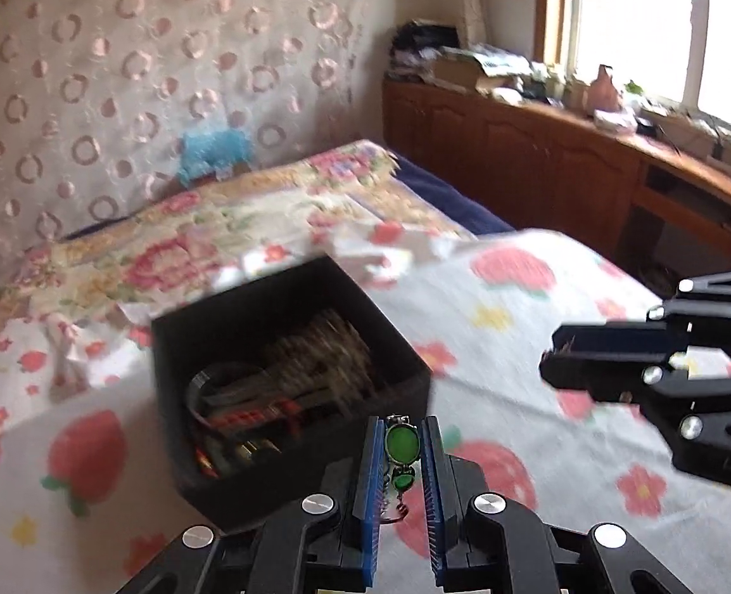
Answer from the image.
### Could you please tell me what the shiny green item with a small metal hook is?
It looks like a piece of jewelry, such as an earring, with green stones.

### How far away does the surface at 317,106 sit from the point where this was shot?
1889 mm

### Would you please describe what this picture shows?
A gripper holds a small green piece of jewelry near an open black box of assorted items on a strawberry-and-flower-patterned cloth, with a patterned curtain, a wooden cabinet and a bright window in the background.

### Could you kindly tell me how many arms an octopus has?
An octopus has eight arms.

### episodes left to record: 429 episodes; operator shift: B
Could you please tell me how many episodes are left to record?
429 episodes

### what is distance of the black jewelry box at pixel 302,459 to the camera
160 mm

